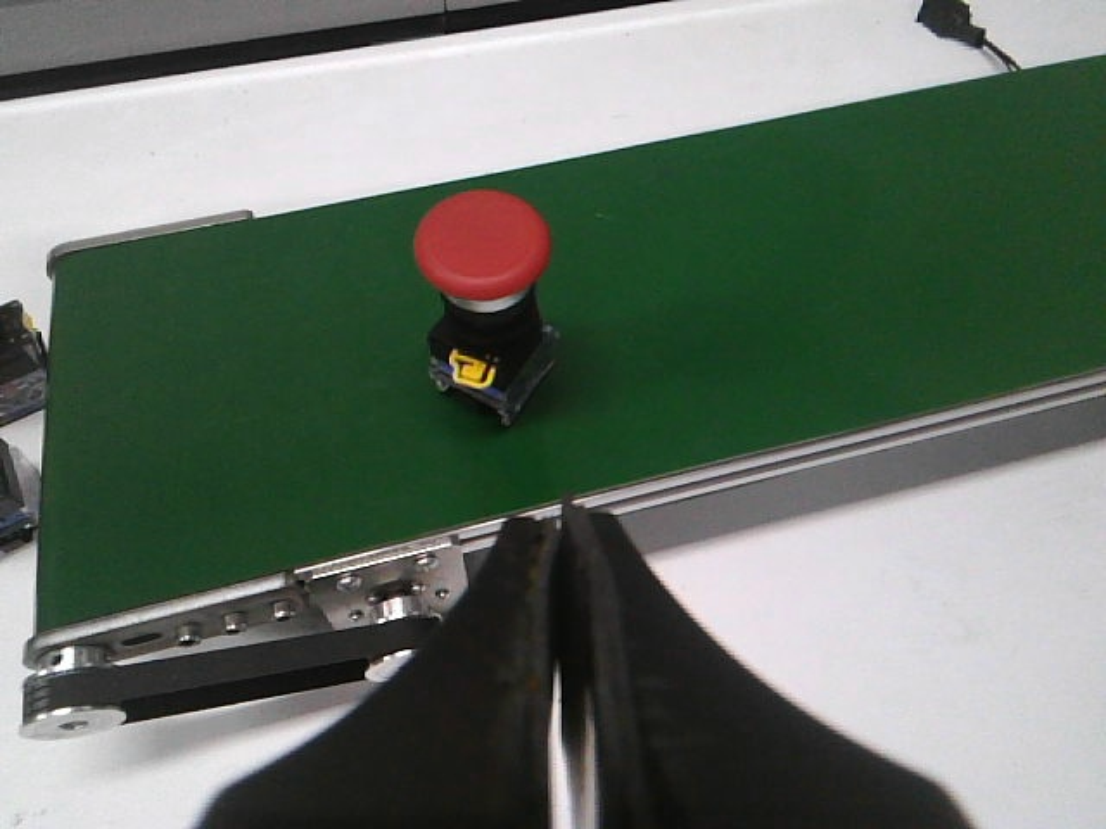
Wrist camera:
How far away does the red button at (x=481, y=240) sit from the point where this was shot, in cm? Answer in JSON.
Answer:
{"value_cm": 22.6}
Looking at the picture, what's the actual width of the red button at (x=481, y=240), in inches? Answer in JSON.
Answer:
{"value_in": 1.4}
